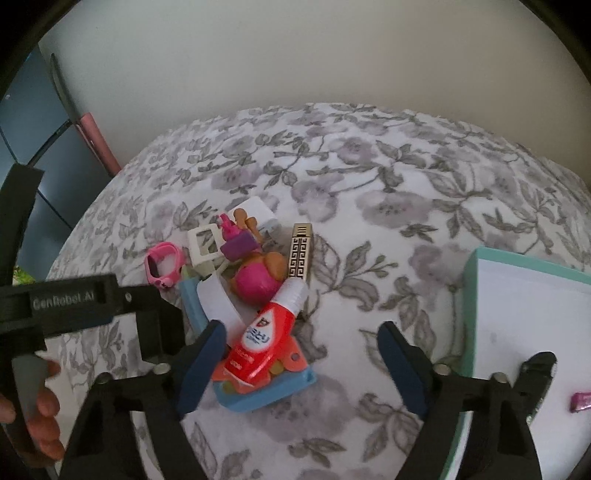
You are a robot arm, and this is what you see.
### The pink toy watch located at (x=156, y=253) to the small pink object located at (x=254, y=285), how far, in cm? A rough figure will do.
16

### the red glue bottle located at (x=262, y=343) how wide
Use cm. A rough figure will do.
2

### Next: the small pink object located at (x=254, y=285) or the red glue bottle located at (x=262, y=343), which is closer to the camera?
red glue bottle

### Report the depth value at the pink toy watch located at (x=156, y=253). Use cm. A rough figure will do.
23

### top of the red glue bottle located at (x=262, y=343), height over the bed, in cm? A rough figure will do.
4

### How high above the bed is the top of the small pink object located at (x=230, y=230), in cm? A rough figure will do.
6

